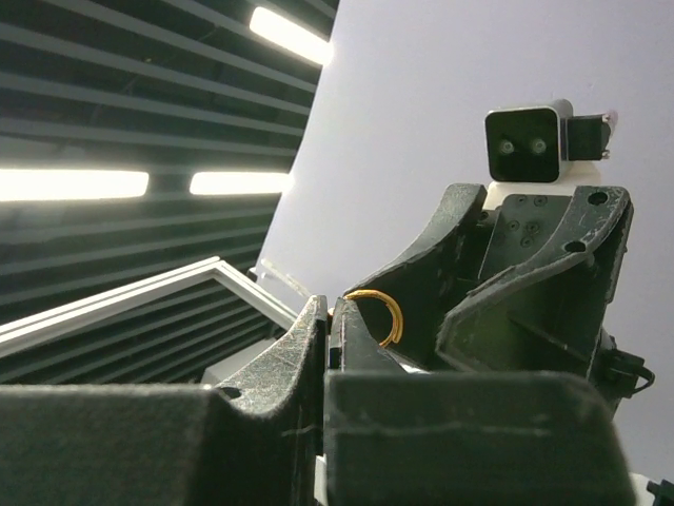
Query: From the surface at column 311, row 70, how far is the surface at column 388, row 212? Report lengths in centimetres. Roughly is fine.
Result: about 264 cm
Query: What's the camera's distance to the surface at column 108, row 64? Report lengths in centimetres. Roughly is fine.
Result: about 214 cm
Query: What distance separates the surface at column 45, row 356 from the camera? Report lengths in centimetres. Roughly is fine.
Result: about 302 cm
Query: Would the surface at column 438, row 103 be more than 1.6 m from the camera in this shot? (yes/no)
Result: no
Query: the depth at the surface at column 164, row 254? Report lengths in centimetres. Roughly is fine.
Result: about 321 cm
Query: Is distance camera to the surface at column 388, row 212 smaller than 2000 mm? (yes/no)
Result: yes
